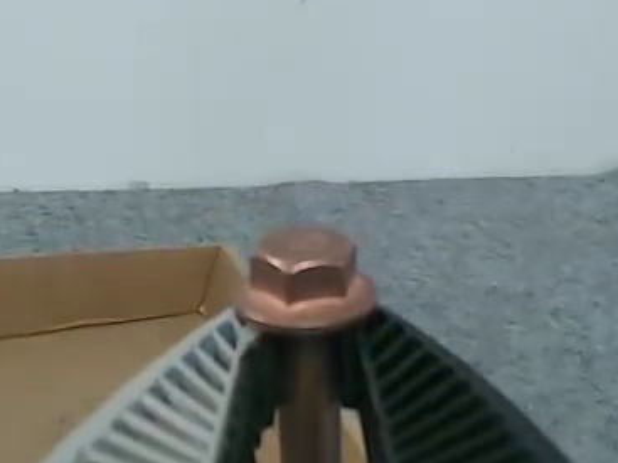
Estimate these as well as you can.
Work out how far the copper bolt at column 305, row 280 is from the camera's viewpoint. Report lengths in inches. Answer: Approximately 4.9 in.
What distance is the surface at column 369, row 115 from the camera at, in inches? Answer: The surface at column 369, row 115 sits about 26.2 in away.
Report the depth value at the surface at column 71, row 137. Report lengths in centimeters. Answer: 56.8 cm, roughly.
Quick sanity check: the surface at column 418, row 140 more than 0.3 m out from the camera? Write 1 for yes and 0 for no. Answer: 1
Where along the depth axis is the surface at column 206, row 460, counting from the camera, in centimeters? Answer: 9.6 cm from the camera.
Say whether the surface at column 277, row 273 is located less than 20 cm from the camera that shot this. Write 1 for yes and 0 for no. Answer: 1
